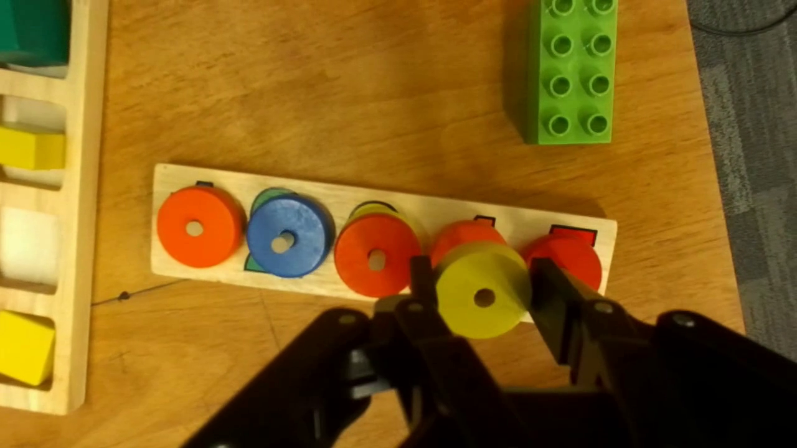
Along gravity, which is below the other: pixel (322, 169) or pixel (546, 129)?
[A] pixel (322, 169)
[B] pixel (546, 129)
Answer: [A] pixel (322, 169)
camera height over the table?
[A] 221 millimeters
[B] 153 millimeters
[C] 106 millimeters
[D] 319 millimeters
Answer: [A] 221 millimeters
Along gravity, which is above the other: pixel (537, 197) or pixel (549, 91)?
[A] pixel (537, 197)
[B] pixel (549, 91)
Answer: [B] pixel (549, 91)
